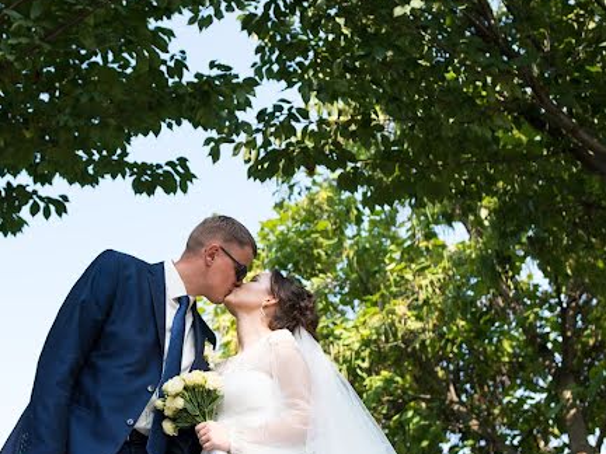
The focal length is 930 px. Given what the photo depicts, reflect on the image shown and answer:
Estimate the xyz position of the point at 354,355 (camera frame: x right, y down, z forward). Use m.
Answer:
(0.94, 2.42, 17.93)

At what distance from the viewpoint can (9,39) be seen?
7.28 meters

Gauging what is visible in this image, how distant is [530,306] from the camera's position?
1790 cm

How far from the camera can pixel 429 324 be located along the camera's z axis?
1784cm

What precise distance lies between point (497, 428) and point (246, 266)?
15.1 metres

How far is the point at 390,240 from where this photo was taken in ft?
64.1

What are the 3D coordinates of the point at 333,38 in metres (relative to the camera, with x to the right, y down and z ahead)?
(0.30, -1.89, 9.40)

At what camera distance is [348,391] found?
5.23 meters

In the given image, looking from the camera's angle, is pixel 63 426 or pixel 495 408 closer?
pixel 63 426

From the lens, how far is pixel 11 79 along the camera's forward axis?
7.75 metres

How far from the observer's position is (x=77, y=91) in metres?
7.77

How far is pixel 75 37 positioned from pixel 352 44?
2628mm

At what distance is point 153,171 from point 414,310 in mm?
10087

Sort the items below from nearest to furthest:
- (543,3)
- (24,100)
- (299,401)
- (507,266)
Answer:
(299,401)
(24,100)
(543,3)
(507,266)

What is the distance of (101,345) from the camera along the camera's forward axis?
13.9 feet

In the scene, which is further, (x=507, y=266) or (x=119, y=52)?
(x=507, y=266)

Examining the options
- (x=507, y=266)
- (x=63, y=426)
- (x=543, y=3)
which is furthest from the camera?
(x=507, y=266)

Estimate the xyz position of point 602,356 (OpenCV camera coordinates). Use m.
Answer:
(5.34, 2.33, 17.66)

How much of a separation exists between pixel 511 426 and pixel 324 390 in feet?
46.4

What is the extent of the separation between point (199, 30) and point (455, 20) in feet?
7.60

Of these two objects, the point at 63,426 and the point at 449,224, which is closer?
the point at 63,426

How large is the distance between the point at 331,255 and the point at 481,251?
5.55m

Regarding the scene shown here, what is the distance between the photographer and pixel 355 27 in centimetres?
824
